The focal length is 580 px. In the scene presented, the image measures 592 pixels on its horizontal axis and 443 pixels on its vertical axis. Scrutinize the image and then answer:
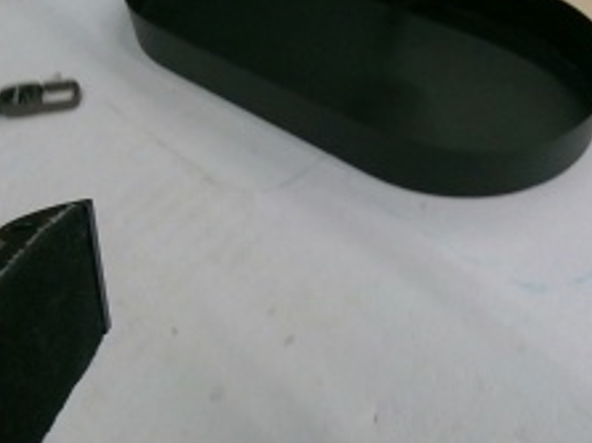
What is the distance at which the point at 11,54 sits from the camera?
355 mm

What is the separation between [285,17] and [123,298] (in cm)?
21.4

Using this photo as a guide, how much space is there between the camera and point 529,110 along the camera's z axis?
291 millimetres

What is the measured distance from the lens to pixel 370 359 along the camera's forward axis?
0.695ft

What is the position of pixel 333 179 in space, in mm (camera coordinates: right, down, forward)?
(18, -20, 271)

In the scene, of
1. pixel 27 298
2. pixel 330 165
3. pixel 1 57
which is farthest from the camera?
pixel 1 57

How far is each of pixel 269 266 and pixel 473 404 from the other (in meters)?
0.095

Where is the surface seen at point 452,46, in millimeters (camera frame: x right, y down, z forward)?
(92, -103, 332)

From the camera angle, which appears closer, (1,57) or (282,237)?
(282,237)

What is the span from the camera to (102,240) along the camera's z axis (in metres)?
0.256

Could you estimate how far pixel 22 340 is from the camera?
0.234 feet

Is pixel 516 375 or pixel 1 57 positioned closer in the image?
pixel 516 375

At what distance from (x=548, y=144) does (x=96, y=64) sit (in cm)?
25.5

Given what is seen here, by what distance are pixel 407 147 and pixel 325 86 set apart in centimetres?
8.8

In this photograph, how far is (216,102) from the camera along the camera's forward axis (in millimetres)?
313

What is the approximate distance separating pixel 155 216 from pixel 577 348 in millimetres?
181

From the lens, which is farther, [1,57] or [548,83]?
[1,57]

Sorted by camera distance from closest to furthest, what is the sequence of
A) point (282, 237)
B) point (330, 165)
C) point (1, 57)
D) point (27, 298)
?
point (27, 298) → point (282, 237) → point (330, 165) → point (1, 57)

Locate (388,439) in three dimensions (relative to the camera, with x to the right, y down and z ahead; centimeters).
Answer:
(3.1, 7.2, 19.3)

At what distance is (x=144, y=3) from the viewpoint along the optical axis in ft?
1.241

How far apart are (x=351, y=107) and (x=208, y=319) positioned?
0.139 meters

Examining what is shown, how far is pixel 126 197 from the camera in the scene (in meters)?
0.271

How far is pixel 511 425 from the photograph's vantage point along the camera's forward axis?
19.3 centimetres
